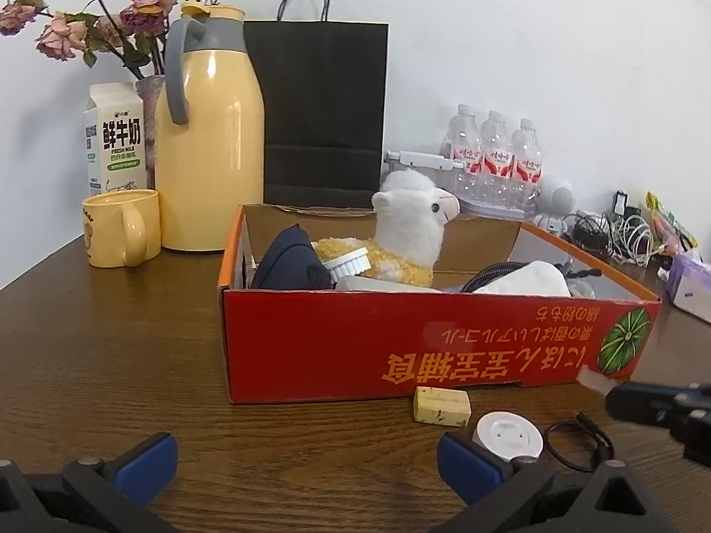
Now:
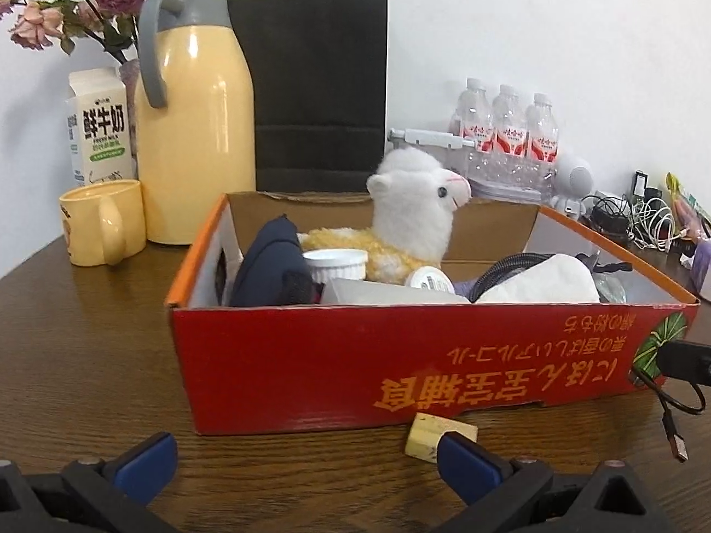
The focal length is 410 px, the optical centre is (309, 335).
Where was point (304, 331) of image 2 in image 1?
[329, 311]
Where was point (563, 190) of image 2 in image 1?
[546, 209]
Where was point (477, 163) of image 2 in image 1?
[465, 183]
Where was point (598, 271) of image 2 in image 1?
[571, 276]
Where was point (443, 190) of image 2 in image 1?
[436, 205]
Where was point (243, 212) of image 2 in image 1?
[257, 223]
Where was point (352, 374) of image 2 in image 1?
[365, 349]
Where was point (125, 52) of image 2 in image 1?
[142, 68]
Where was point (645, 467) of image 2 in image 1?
[613, 437]
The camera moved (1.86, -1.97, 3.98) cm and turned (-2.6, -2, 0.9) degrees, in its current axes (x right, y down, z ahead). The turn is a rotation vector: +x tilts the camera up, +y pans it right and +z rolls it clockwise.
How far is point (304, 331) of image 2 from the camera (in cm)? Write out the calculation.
Same point in image 1: (329, 311)
Lens distortion: small
Corrected for the turn = (329, 311) rotated by (2.6, 2, -0.9) degrees = (343, 292)
Disparity in x = 343 − 304 = 39 px
Pixels from centre = 343 − 309 = 34 px
Depth = (focal length × move right − pixels from centre × move ahead) / disparity = (410 × 1.86 − 34 × 3.98) / 39 = (762.6 − 135.32) / 39 = 627.28 / 39 = 16.1 cm
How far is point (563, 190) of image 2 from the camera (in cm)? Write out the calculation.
Same point in image 1: (546, 209)
Lens distortion: too large to triangulate
Depth by eye ≈ 58.5 cm
